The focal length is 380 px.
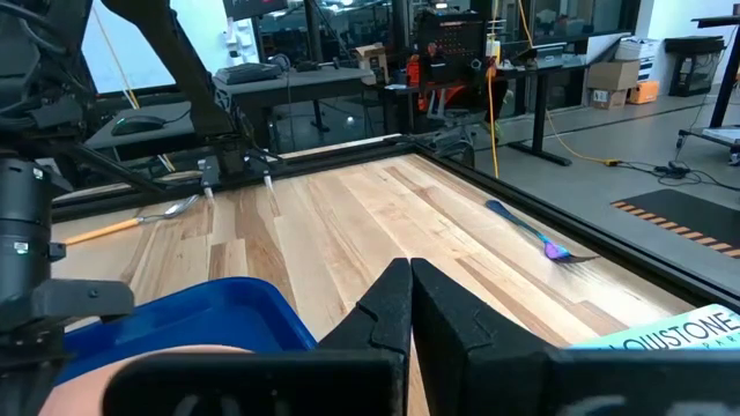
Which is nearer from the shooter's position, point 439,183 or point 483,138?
point 439,183

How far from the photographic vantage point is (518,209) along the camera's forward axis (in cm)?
52.2

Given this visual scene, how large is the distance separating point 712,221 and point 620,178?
2.640 ft

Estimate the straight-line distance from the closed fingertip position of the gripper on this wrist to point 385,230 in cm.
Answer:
39.5

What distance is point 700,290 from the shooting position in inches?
12.42

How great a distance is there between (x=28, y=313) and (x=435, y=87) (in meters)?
2.773

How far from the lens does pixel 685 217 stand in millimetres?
2327

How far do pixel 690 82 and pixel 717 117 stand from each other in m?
1.837

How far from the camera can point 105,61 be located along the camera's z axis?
240.0cm

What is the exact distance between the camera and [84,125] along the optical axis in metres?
0.301

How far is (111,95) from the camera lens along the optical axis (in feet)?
8.112

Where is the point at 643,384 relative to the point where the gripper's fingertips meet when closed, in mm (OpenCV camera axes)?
(15, -2, -74)

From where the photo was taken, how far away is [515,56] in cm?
295.3

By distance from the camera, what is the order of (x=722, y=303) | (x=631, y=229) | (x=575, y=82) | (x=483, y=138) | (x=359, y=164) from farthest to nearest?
(x=575, y=82) → (x=483, y=138) → (x=631, y=229) → (x=359, y=164) → (x=722, y=303)

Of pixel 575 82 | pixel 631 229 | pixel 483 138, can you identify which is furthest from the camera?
pixel 575 82

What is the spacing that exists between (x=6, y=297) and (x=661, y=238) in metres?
2.682

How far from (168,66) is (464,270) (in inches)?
19.16

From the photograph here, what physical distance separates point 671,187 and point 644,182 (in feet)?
0.608

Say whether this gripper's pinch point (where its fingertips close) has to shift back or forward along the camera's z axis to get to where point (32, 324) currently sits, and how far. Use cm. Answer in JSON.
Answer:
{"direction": "forward", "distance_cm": 8.6}

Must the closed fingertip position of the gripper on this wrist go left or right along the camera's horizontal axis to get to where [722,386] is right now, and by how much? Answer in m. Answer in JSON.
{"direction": "right", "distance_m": 0.022}

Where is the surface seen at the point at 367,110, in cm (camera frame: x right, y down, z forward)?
(-8.5, -95.9, 361.8)

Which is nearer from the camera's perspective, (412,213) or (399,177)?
(412,213)

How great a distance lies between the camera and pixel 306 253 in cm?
46.8

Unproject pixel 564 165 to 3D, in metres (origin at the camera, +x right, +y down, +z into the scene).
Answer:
(1.710, -0.399, 3.384)

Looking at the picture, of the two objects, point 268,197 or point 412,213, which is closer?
point 412,213

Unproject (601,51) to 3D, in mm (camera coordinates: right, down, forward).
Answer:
(2894, -2032, 4764)

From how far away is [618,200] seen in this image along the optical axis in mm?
2653
